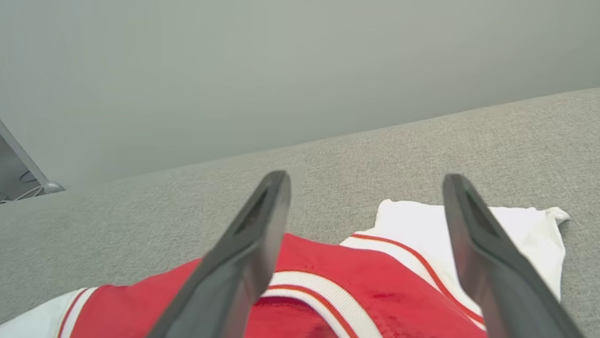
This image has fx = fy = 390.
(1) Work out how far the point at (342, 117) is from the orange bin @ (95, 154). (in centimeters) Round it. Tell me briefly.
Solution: I can't spot any orange bin.
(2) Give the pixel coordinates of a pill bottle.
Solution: This photo doesn't show any pill bottle.
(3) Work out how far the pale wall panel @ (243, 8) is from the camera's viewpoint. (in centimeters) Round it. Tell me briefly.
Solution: Maybe 60 cm.
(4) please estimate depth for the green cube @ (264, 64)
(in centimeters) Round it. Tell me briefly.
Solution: I can't answer that: there isn't a green cube in the photo.
